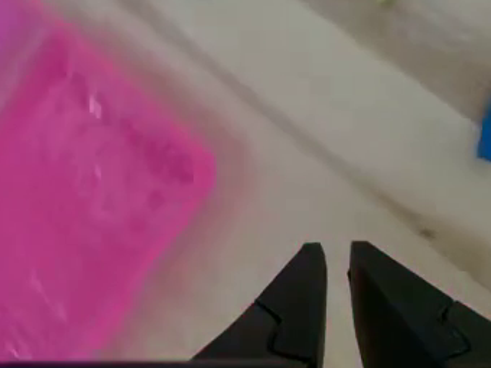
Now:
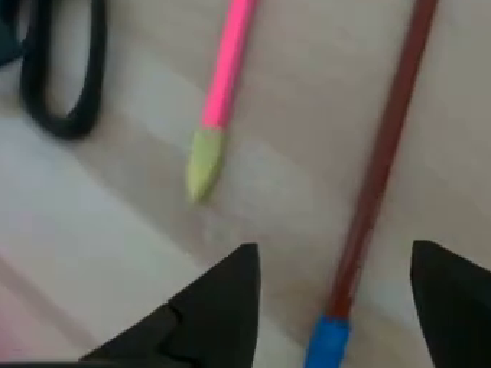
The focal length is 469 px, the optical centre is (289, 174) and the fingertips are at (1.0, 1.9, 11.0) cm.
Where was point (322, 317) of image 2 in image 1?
out of view
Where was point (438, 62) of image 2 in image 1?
out of view
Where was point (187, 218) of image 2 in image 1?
[371, 20]
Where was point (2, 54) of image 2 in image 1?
out of view
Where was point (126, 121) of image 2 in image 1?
out of view
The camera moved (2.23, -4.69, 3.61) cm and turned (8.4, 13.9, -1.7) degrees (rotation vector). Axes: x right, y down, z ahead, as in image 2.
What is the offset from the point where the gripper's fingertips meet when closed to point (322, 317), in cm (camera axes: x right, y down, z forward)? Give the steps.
In image 1: out of view, so can't triangulate
Depth: about 15.0 cm
Right of the camera = (x - centre x) * depth / focal length = (322 - 289) * 15.0 / 469 = 1.1 cm
Down from the camera = (y - centre y) * depth / focal length = (317 - 174) * 15.0 / 469 = 4.6 cm
From the fingertips = (right, down, depth) - fingertips = (1.1, 4.6, 15.0) - (1.0, 1.9, 11.0) = (0.1, 2.7, 4.0) cm
If I closed now, would that point be between the fingertips? no
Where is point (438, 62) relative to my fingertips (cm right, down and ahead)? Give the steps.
In image 1: out of view, so can't triangulate
Depth: about 16.1 cm
Right of the camera = (x - centre x) * depth / focal length = (438 - 289) * 16.1 / 469 = 5.1 cm
Down from the camera = (y - centre y) * depth / focal length = (62 - 174) * 16.1 / 469 = -3.8 cm
From the fingertips = (right, down, depth) - fingertips = (5.1, -3.8, 16.1) - (1.0, 1.9, 11.0) = (4.1, -5.7, 5.1) cm
If I closed now, would that point be between the fingertips? no
